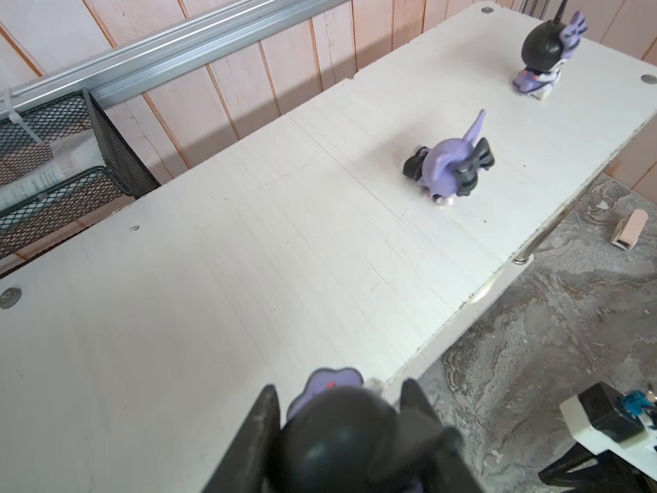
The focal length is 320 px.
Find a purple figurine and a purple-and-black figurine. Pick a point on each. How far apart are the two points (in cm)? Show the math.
Purple figurine: pixel (444, 167), depth ≈ 17.9 cm
Purple-and-black figurine: pixel (554, 39), depth ≈ 22.1 cm
Gap in the image plane ≈ 12.8 cm
Depth gap = 22.1 - 17.9 = 4.2 cm
Straight-line distance = √(gap in the image plane² + depth gap²) = √(12.8² + 4.2²) = 13.5 cm
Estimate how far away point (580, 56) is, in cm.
27.8
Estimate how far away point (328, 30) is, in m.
0.415
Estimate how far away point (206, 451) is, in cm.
14.1
